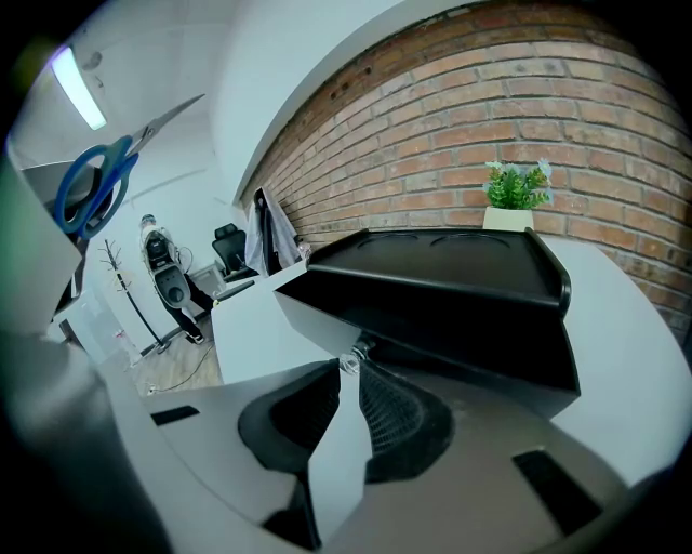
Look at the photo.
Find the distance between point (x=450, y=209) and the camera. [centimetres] About 44.1 cm
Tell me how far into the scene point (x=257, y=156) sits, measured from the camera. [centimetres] About 97.0 cm
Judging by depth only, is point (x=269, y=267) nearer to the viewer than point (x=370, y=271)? No
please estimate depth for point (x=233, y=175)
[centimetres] About 144.6 cm
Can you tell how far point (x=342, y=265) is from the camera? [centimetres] About 16.3 cm
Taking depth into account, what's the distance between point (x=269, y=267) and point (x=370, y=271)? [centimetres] About 118.1 cm
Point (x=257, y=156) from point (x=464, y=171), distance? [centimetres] About 134.2 cm
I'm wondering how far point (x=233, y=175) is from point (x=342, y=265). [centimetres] About 217.2 cm
